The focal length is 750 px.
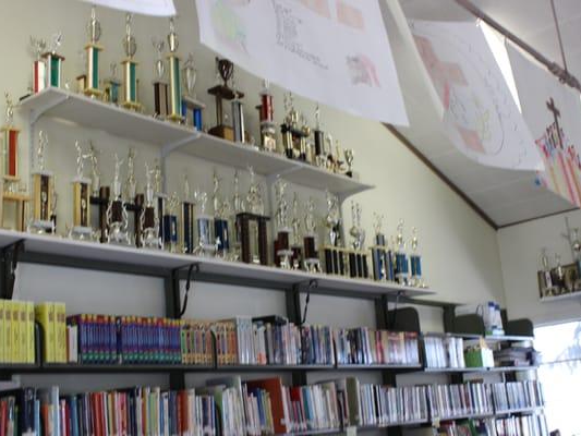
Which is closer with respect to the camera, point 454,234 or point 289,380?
point 289,380

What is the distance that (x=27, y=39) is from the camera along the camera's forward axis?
3478mm

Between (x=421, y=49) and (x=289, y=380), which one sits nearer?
(x=421, y=49)

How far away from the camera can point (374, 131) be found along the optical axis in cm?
583

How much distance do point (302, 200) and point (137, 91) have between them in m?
1.44

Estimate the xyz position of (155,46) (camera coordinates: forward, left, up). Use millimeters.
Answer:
(4126, 745, 947)

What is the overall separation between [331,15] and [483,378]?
4757mm

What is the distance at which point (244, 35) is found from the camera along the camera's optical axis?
6.01ft

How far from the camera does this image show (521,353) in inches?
253

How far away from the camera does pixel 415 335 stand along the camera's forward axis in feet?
16.8

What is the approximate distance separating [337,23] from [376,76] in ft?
0.64

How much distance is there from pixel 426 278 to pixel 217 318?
2.44m

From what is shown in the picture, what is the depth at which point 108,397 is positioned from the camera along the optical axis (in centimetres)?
304

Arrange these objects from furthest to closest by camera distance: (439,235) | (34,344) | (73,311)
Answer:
(439,235) > (73,311) > (34,344)

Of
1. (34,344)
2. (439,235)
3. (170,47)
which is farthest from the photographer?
(439,235)

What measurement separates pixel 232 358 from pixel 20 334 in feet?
3.80

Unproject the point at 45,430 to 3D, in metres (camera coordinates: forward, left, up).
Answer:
(2.79, 0.91, -0.79)

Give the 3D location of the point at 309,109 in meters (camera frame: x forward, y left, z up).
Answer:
(5.23, -0.13, 0.76)

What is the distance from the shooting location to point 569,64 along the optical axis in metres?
5.39

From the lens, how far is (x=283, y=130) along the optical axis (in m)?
4.61

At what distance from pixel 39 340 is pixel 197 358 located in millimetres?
841

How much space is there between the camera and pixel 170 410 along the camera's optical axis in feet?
10.8

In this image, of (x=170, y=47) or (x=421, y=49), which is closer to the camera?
(x=421, y=49)
